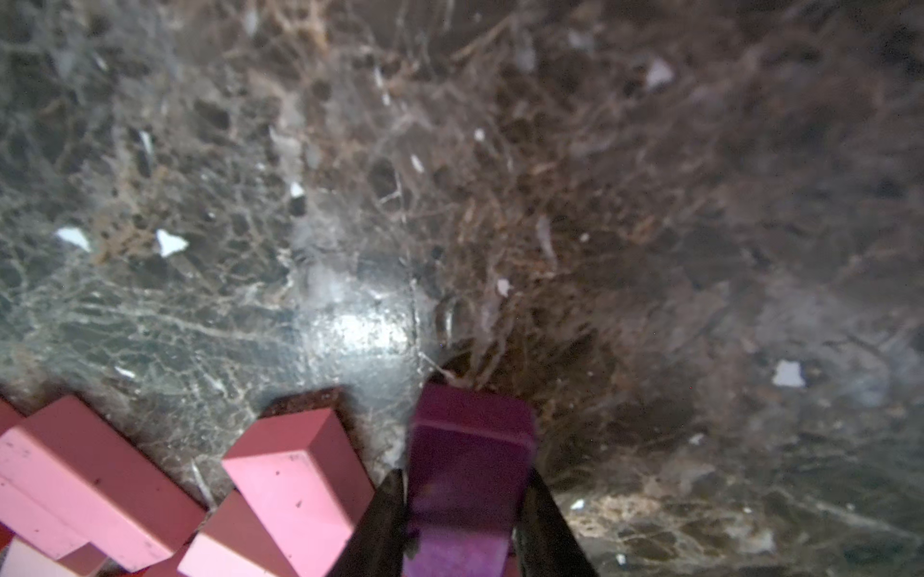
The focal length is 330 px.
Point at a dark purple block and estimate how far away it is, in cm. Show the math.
Pixel: (473, 431)
Edge pixels: (408, 479), (525, 488)
Apparent span = √((525 − 408)² + (488 − 479)²) = 117 px
Physical span ≈ 2.9 cm
Distance = focal length × physical span ÷ apparent span = 330 × 2.9 ÷ 117 = 8.2 cm
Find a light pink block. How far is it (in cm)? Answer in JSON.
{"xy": [232, 549], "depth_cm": 10.5}
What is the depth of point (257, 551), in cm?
10.8
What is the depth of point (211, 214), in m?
0.08
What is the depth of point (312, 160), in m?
0.07
